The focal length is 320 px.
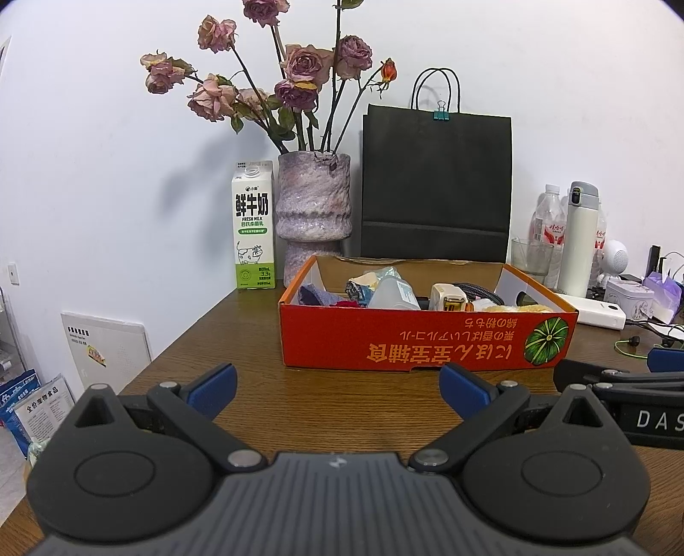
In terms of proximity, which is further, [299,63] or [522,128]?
[522,128]

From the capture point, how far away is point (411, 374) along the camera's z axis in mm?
315

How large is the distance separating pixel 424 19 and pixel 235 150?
50.4 centimetres

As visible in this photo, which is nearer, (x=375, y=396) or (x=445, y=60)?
(x=375, y=396)

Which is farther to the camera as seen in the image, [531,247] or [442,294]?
[531,247]

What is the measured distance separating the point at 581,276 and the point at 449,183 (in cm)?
30.2

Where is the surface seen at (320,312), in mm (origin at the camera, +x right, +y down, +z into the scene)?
(-18, 25, 301)

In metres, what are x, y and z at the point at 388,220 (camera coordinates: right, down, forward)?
(0.081, -0.107, 0.513)

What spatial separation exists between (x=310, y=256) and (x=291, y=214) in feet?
0.254

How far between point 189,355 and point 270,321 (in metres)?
0.133

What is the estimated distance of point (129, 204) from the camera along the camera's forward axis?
2.185 feet

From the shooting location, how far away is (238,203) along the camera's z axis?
20.96 inches

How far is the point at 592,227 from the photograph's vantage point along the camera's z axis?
43.3 centimetres

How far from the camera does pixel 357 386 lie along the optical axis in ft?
0.981

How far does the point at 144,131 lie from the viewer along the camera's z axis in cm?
60.9

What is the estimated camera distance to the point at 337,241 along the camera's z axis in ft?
1.798

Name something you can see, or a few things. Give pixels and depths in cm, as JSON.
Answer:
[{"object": "brown wooden table", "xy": [342, 397], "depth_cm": 28.1}, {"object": "white charger plug", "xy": [448, 299], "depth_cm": 34.5}, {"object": "black paper bag", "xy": [435, 188], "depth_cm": 49.4}, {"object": "small pale bottle", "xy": [393, 294], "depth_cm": 34.7}, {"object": "milk carton", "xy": [252, 225], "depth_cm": 54.6}, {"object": "shallow red cardboard box", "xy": [402, 342], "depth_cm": 30.5}]

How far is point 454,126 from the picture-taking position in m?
0.467
